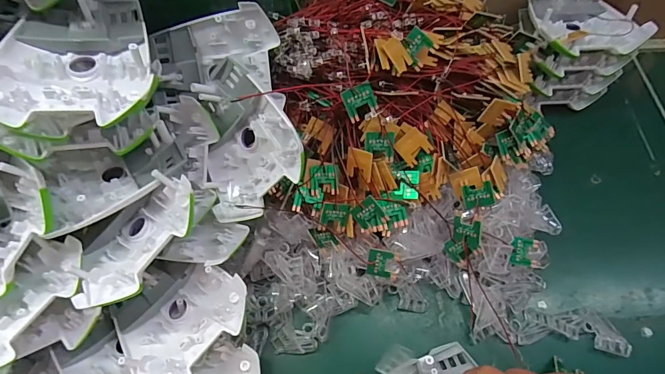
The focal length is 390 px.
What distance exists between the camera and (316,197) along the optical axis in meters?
0.332

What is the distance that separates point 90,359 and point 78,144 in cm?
16.1

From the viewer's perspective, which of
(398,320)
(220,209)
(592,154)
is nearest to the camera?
(220,209)

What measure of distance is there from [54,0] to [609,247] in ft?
1.681

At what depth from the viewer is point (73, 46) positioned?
0.862 ft

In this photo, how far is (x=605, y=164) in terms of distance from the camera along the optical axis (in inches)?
16.87

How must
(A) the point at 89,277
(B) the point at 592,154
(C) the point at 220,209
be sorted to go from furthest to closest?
(B) the point at 592,154
(C) the point at 220,209
(A) the point at 89,277

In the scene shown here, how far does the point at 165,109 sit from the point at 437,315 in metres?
0.288

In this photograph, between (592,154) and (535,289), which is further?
(592,154)

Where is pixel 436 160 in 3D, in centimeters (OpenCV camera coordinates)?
(8.5, -2.1, 31.6)

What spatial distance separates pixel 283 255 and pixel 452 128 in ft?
0.584

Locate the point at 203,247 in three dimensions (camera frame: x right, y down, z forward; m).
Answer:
(-0.104, 0.049, 0.311)

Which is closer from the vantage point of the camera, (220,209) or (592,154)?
(220,209)

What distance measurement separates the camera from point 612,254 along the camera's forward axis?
1.246 ft

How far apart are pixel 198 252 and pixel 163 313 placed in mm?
58

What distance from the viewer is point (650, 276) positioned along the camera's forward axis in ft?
1.191

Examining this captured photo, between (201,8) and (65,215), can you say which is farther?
(201,8)

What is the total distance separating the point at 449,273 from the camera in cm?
35.2

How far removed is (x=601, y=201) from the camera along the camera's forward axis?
40.4 centimetres

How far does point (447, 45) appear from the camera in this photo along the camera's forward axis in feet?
1.035

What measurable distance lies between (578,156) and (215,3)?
40.8 centimetres

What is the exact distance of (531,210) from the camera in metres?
0.355

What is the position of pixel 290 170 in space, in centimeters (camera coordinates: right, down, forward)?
(-3.1, -1.3, 28.7)
